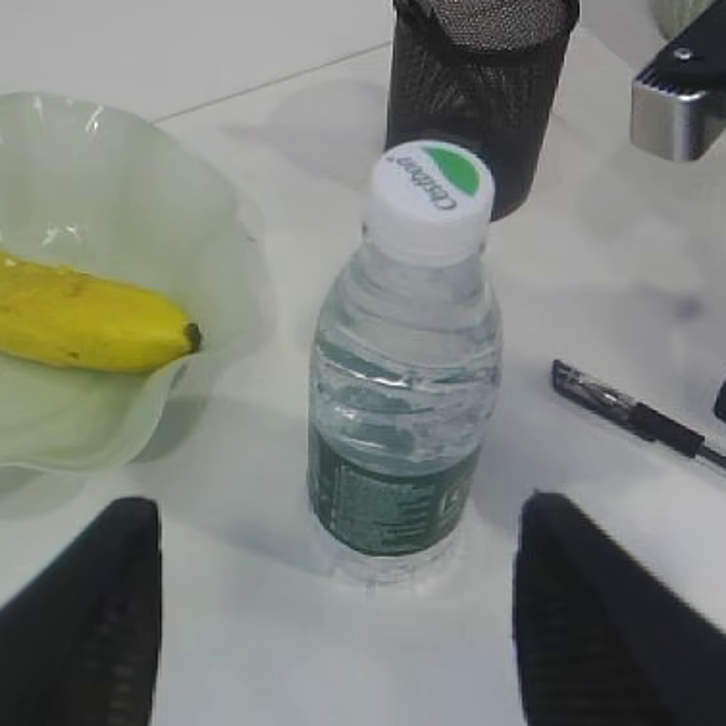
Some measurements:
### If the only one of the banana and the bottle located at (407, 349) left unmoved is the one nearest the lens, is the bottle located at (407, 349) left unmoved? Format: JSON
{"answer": "yes"}

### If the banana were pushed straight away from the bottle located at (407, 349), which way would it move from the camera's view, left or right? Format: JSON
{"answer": "left"}

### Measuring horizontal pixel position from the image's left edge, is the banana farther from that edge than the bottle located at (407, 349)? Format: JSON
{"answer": "no"}

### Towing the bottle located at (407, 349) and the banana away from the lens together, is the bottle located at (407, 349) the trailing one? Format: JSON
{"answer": "yes"}

